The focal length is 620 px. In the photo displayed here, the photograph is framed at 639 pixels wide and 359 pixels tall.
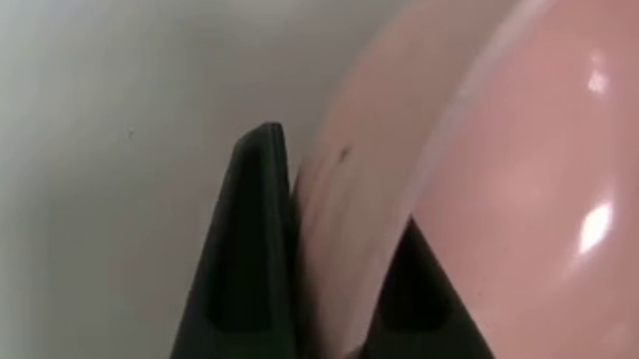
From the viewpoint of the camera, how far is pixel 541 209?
0.555ft

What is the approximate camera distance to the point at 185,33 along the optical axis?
17.5 centimetres

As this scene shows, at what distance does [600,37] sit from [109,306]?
0.14m

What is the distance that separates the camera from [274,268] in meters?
0.09

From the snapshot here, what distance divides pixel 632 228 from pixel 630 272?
0.038 ft

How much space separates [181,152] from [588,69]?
0.346ft

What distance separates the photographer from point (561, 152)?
16.6cm

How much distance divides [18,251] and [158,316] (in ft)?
0.13

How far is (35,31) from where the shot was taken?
0.16 m

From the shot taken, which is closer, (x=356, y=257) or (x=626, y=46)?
(x=356, y=257)

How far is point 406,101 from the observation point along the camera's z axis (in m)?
0.09

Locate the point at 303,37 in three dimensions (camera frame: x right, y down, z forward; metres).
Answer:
(-0.006, -0.044, 0.193)

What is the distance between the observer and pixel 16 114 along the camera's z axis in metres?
0.15

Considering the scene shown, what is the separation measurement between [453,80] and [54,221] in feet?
0.38

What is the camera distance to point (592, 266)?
6.84 inches

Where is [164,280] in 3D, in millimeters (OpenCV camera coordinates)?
(-42, 27, 164)

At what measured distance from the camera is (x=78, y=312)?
15.3cm

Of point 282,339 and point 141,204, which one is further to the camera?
point 141,204

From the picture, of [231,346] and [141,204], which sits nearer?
[231,346]

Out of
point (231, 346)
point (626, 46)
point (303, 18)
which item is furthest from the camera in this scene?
point (303, 18)

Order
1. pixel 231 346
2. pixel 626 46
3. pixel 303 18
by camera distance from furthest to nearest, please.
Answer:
pixel 303 18, pixel 626 46, pixel 231 346

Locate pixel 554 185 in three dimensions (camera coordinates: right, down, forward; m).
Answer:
(0.060, 0.002, 0.169)
